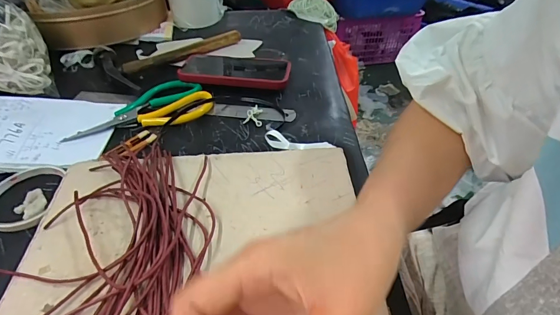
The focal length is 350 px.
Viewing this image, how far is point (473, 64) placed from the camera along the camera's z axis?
0.275m

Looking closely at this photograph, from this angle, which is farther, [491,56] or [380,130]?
[380,130]

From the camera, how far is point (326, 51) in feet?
2.115

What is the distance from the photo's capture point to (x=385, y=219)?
0.641 ft

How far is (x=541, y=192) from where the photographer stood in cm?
19.9

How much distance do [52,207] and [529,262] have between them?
39.4 centimetres

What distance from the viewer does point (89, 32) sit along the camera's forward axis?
0.605 meters

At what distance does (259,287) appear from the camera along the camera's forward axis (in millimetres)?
165

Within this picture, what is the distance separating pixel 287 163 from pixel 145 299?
18.9cm

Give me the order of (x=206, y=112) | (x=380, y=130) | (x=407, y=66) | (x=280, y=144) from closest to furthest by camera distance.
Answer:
1. (x=407, y=66)
2. (x=280, y=144)
3. (x=206, y=112)
4. (x=380, y=130)

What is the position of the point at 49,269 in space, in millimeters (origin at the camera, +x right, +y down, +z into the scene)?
(-192, 94, 292)

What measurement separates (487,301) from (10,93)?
629 mm

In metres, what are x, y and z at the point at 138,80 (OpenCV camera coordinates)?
(-0.228, -0.124, 0.566)

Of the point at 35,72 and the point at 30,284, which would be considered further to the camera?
the point at 35,72

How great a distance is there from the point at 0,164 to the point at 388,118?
1.656 metres

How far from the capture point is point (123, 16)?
619mm

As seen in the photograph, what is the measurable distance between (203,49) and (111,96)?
169mm

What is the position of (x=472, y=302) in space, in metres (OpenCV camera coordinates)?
(0.144, 0.109, 0.262)

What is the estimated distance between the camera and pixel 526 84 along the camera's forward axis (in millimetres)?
240

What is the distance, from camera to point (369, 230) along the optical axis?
0.609 feet

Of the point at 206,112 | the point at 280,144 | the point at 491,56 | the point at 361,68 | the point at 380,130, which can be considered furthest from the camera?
the point at 361,68

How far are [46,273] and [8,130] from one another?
0.837ft

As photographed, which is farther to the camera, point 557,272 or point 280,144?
point 280,144
